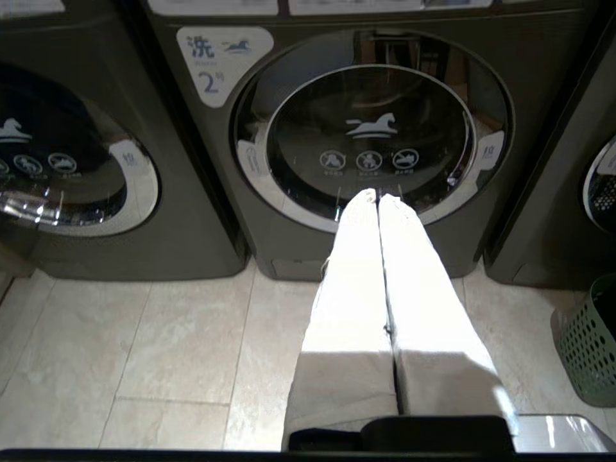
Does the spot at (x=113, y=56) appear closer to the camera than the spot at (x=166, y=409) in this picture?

Yes.

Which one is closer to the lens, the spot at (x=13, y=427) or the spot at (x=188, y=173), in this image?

The spot at (x=188, y=173).

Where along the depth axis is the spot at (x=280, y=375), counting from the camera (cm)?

119.8 centimetres.

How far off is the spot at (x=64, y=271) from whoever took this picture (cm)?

138.9 centimetres.

